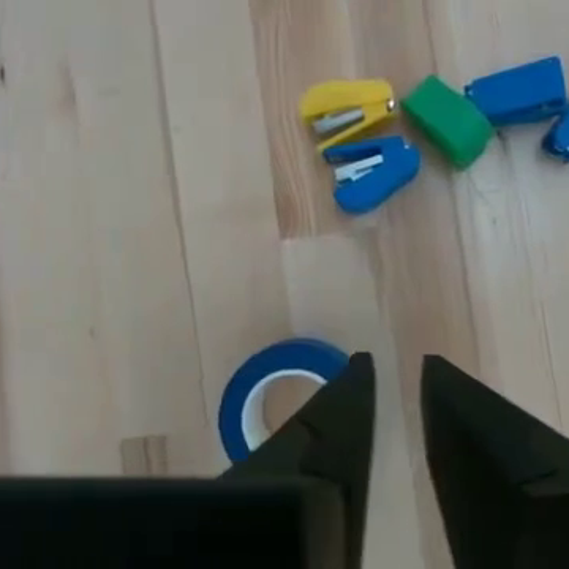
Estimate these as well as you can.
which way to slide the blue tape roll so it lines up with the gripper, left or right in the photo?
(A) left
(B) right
B
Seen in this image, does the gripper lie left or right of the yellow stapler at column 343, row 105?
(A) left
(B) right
B
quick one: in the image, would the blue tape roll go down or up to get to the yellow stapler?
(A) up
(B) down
A
